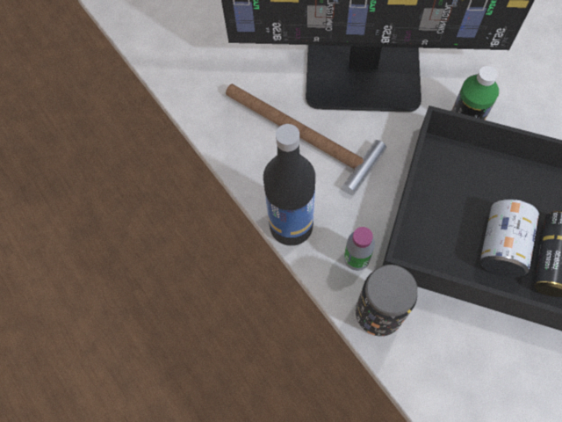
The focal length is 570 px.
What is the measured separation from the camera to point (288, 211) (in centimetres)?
83.4

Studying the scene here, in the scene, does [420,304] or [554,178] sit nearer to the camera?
[420,304]

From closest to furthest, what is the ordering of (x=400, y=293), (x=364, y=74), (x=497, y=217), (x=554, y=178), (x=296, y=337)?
(x=400, y=293), (x=497, y=217), (x=554, y=178), (x=364, y=74), (x=296, y=337)

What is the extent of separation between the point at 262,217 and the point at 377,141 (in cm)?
24.7

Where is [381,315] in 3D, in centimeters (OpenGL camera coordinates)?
(14.1, -14.6, -79.0)

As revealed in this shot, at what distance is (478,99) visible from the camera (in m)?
0.952

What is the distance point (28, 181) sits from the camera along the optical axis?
209.9cm

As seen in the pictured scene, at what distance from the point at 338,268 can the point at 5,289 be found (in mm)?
1434

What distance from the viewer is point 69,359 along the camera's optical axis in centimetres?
183.4

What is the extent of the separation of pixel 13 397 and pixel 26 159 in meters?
0.858

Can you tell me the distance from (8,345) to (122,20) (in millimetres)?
1210

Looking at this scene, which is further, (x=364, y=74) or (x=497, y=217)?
(x=364, y=74)

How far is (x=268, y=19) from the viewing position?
97.7 cm

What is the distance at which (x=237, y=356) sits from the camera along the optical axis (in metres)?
1.819

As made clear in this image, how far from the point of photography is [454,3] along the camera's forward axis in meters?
0.917

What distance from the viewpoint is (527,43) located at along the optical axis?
112.5 centimetres

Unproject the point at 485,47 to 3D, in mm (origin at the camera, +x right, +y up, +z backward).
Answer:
(366, 292, -1011)
